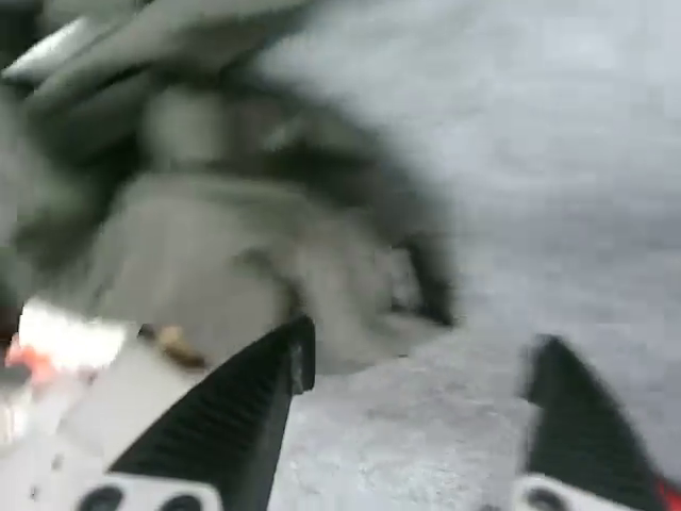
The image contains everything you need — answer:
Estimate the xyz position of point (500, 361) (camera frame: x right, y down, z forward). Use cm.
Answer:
(6.9, 4.6, 20.2)

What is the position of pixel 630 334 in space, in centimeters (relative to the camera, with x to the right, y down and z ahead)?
(10.9, 3.1, 17.9)

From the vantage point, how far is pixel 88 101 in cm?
17.0

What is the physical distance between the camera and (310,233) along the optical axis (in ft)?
0.57

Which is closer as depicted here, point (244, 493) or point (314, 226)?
point (244, 493)

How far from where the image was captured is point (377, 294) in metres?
0.19

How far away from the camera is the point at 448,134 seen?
0.501ft

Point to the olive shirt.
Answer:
[213,250]

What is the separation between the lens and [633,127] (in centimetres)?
13.9

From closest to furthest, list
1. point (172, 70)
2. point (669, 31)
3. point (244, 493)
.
point (244, 493) < point (669, 31) < point (172, 70)

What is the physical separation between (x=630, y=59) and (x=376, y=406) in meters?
0.18

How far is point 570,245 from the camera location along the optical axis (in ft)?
0.54

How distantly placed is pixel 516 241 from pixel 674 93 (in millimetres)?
61

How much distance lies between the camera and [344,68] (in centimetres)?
15.2

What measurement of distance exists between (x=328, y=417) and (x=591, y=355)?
0.13 meters

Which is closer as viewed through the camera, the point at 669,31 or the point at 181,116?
the point at 669,31

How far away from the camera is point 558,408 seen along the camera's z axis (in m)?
0.10

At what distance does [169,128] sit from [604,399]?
150mm
